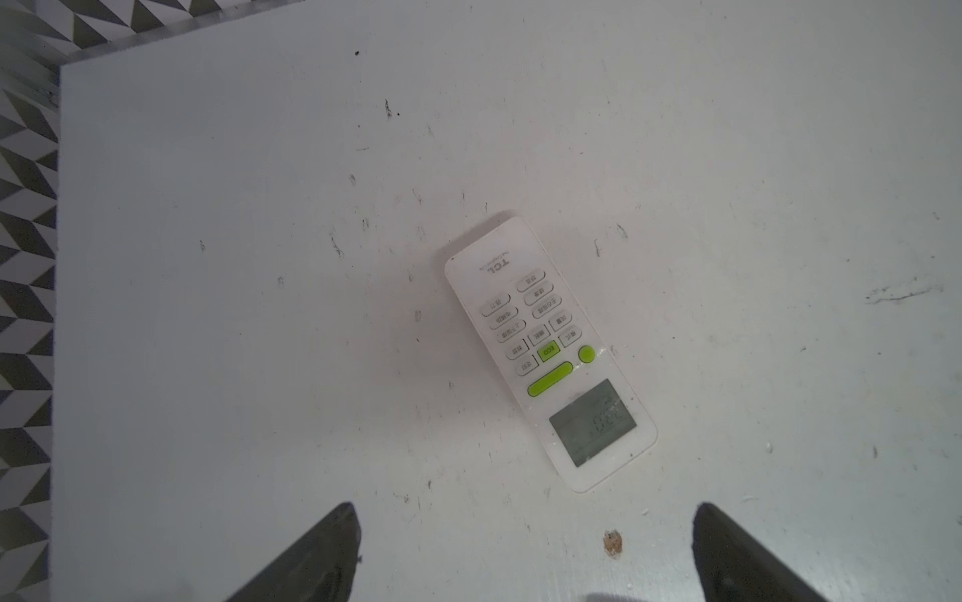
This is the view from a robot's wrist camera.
A grasp on the white remote control at 589,419 requires a jaw opening of about 2.2 in.
The z-distance from the camera to the white remote control at 589,419 is 7.0 in.
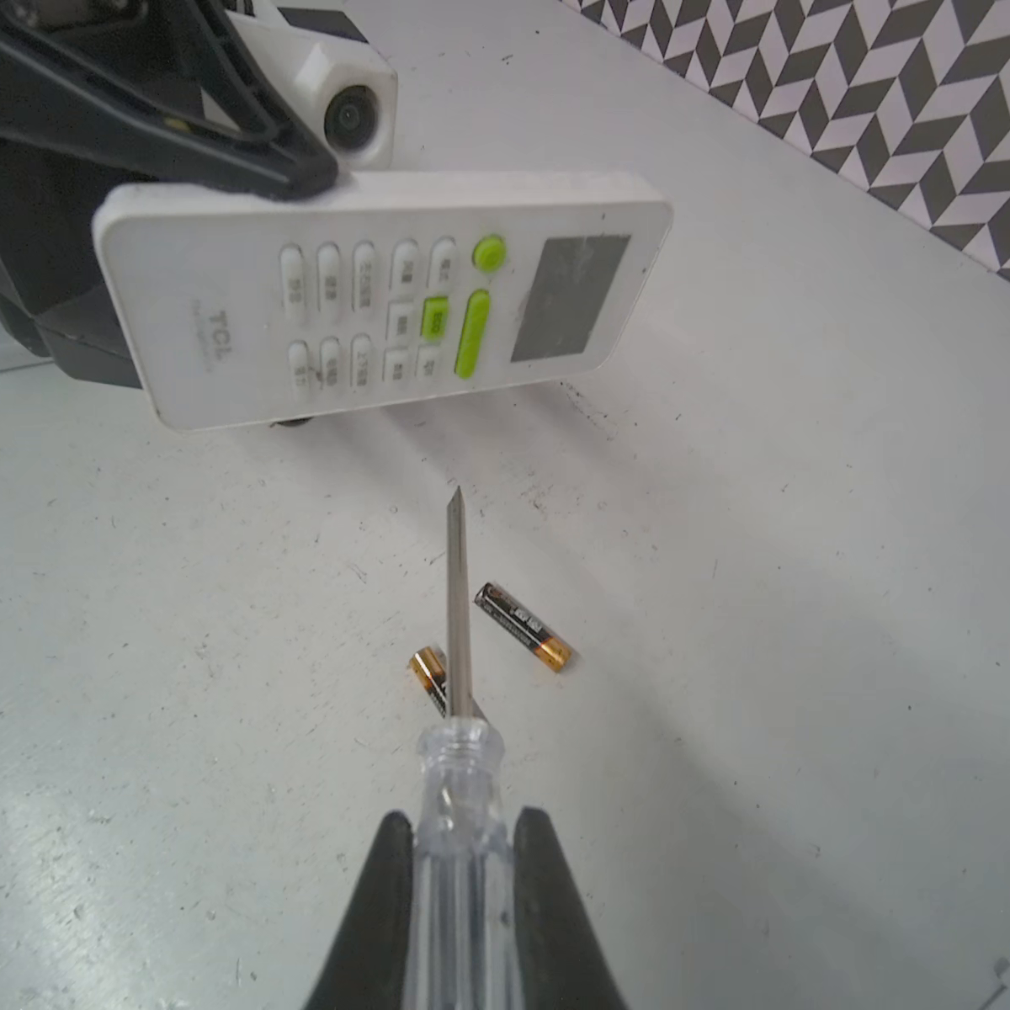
The z-distance from the camera to the narrow white remote at 422,285 is 4.7 in.
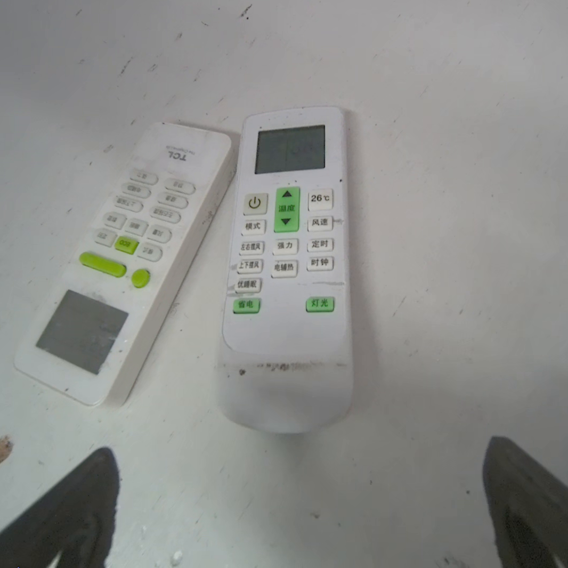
The z-distance from the camera to the display at 290,149 is 7.3 in.
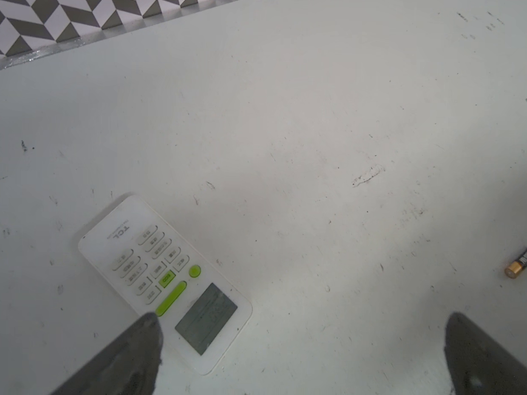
The z-distance from the camera to the battery at 514,270 is 10.2 in.
